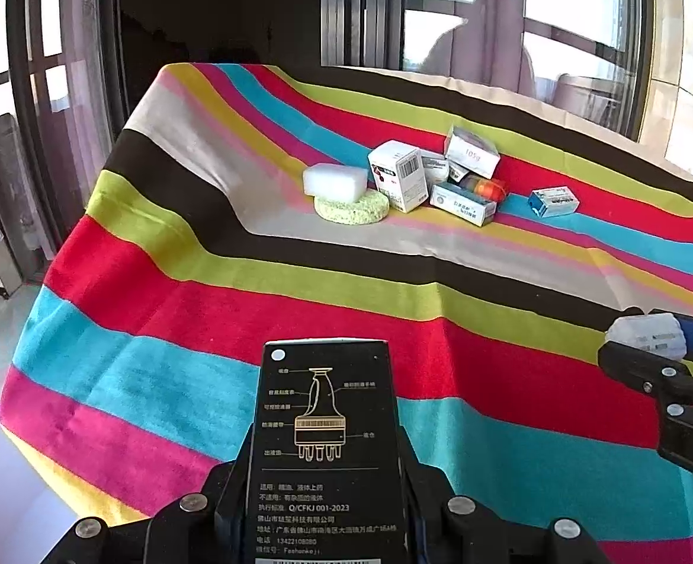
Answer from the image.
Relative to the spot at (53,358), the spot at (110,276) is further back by 4.2 centimetres.
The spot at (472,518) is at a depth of 6.5 centimetres.
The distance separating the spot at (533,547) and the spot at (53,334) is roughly 28.5 centimetres.
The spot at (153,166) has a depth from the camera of 27.1 centimetres.
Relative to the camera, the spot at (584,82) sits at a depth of 61.9 centimetres.
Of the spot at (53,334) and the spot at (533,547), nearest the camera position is the spot at (533,547).
